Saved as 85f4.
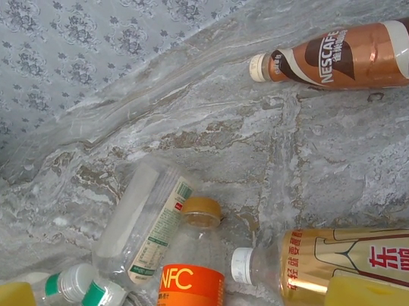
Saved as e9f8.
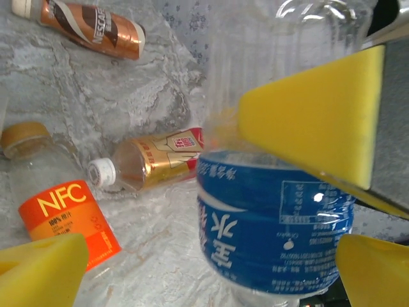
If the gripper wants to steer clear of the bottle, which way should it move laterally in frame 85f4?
Left.

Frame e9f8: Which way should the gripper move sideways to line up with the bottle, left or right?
Left.

